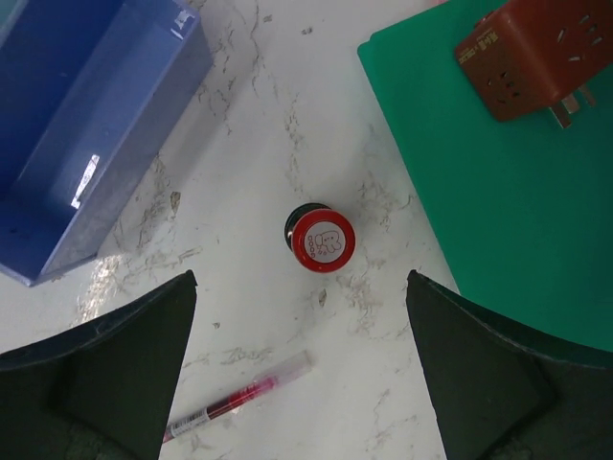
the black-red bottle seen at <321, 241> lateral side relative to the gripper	Right
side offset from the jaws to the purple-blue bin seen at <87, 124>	Left 14.6cm
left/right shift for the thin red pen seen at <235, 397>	Left 5.0cm
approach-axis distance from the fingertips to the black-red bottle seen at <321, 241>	4.6cm
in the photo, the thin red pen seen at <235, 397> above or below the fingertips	Below
